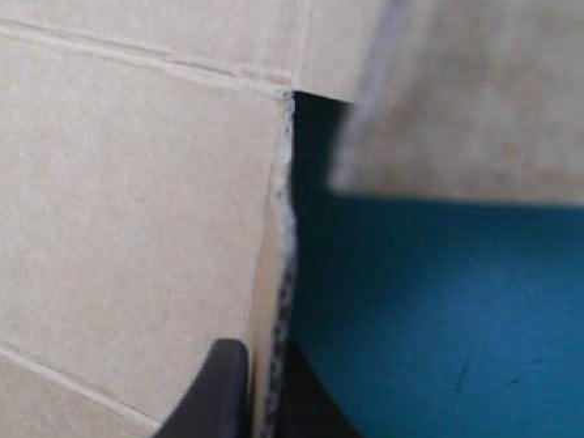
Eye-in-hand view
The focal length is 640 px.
* **the surface at (166, 266) camera depth (cm):** 21
* **the surface at (476, 429) depth (cm):** 19
* **the surface at (115, 212) camera distance (cm):** 21
* **straight-line distance the surface at (532, 11) to the surface at (476, 429) (cm):** 11
